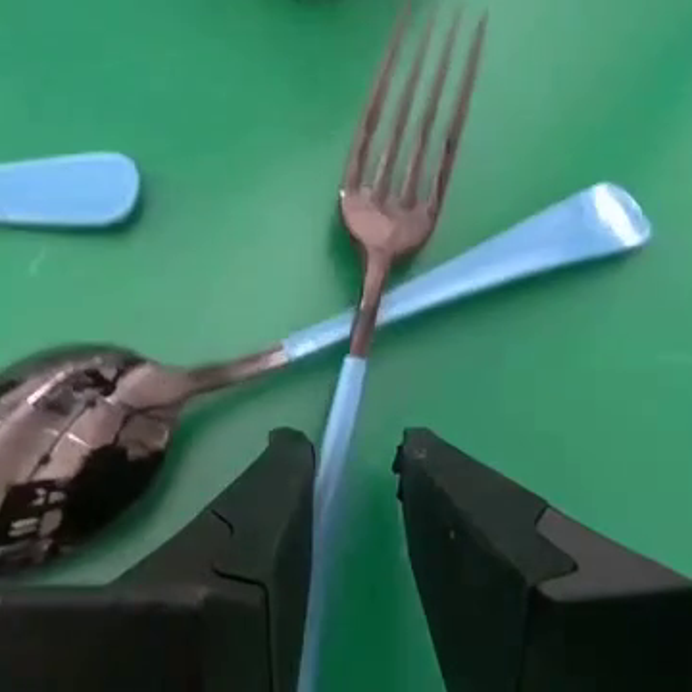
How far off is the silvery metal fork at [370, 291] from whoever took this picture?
12.1 centimeters.
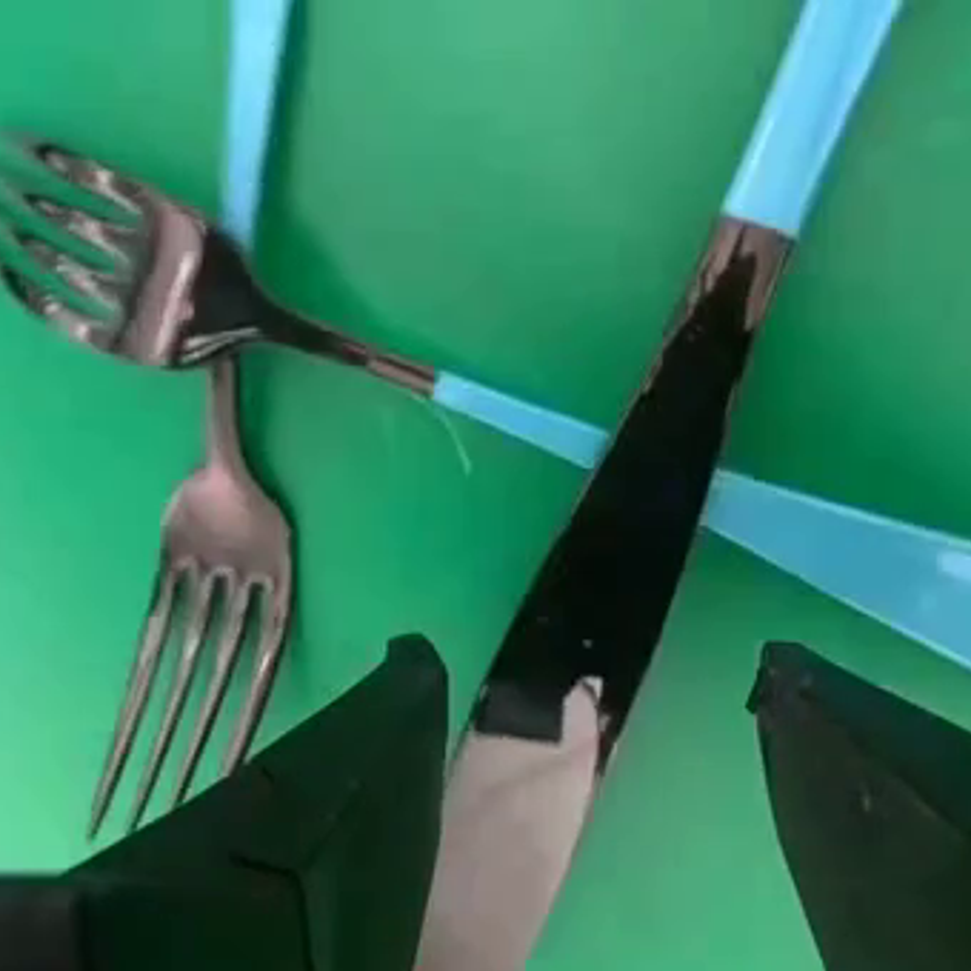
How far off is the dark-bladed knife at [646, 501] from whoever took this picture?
11.1 centimeters.
